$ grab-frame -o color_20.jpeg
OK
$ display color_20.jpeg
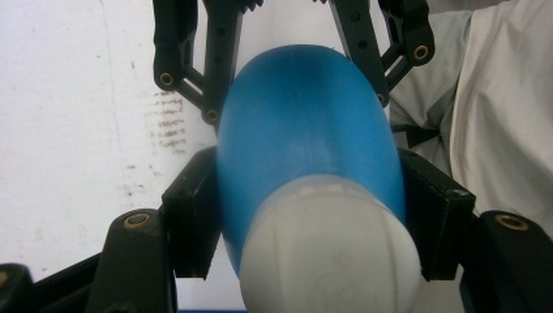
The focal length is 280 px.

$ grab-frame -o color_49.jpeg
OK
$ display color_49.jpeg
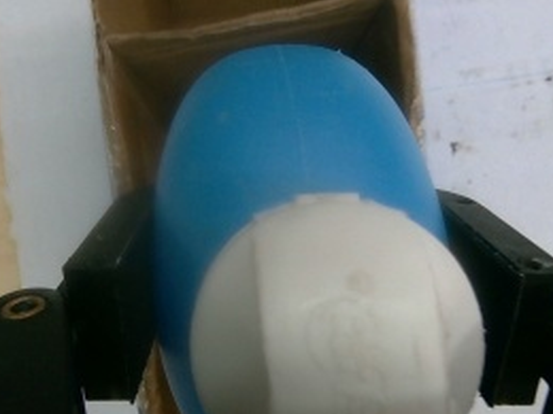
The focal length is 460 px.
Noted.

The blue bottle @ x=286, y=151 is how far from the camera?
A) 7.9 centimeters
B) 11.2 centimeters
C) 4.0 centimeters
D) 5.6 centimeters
A
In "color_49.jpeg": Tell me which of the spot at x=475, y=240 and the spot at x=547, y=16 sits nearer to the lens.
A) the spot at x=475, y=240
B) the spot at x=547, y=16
A
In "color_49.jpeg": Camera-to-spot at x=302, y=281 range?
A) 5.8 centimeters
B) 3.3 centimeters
A
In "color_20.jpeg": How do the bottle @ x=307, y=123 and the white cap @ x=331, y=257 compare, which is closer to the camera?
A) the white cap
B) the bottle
A
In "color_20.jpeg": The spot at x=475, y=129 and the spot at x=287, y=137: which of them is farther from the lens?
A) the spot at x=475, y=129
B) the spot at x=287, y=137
A
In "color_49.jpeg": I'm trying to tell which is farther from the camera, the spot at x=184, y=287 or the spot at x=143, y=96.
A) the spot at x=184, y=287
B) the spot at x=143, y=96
B
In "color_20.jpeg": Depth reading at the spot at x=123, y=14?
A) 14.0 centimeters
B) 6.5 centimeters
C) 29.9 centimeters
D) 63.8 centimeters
C
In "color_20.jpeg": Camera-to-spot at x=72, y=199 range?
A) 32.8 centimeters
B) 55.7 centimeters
A
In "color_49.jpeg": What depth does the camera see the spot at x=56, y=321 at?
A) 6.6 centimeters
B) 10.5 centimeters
A
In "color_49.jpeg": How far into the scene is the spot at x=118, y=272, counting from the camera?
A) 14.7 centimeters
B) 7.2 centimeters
B
